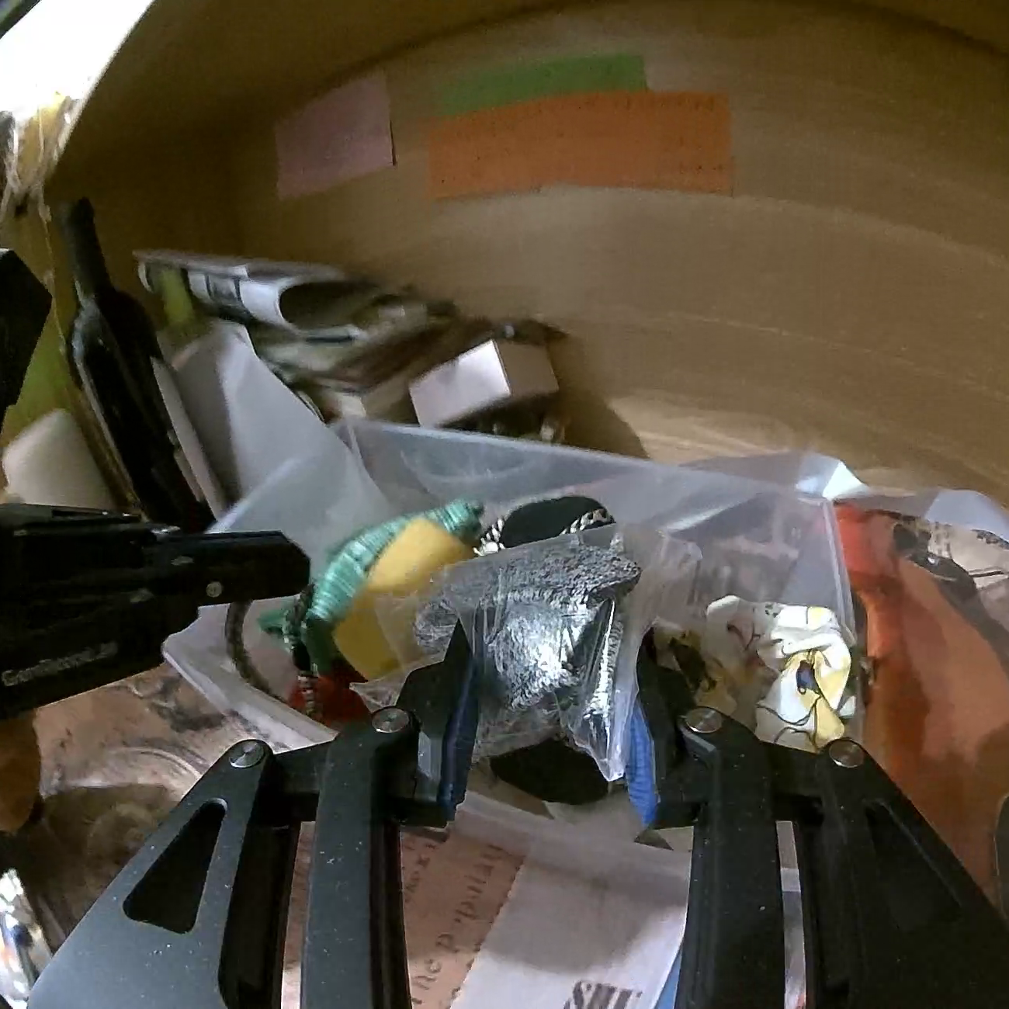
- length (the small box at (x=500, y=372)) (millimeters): 94
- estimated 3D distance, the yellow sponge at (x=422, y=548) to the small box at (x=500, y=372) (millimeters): 133
